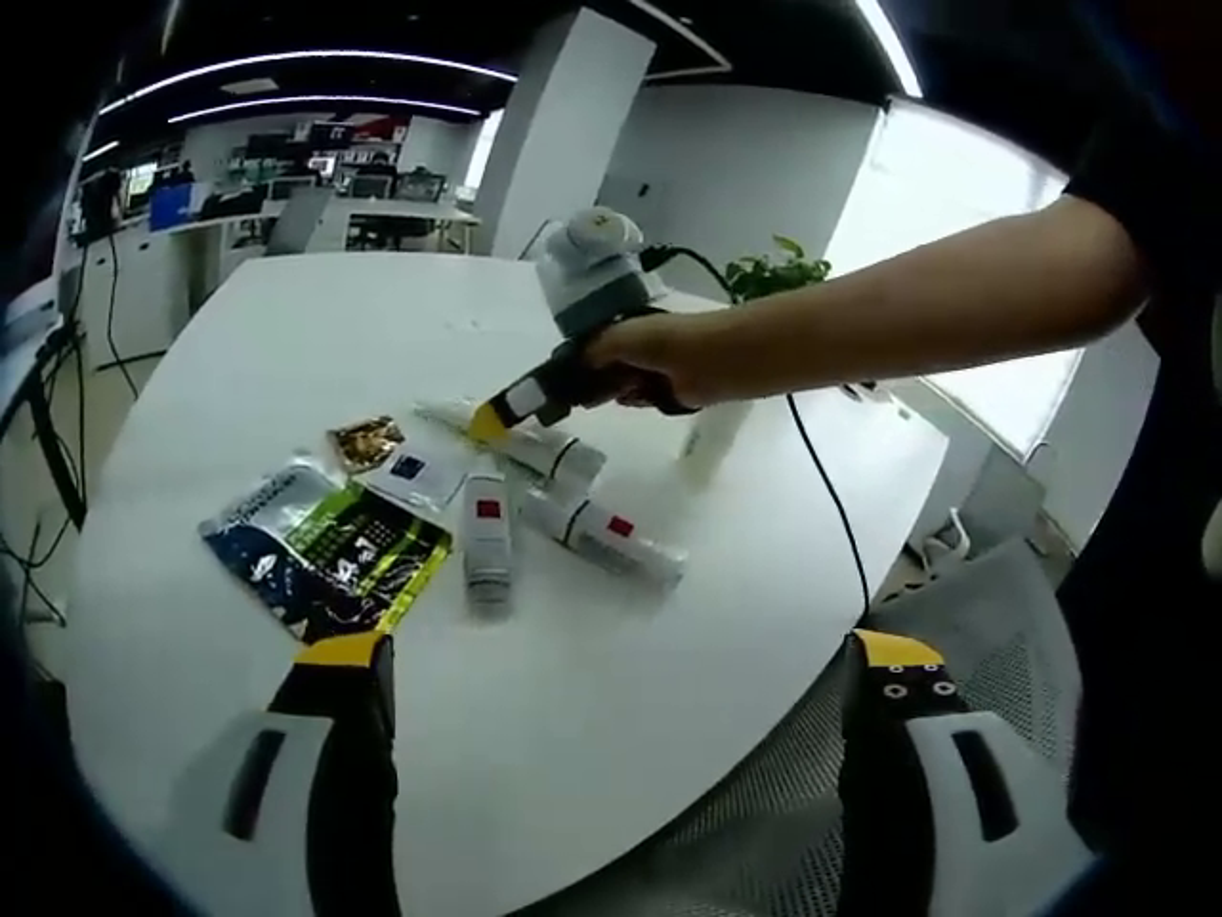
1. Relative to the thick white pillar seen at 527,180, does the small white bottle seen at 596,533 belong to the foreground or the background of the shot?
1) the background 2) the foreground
2)
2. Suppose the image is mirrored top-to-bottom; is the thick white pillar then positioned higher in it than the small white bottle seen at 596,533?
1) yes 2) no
2)
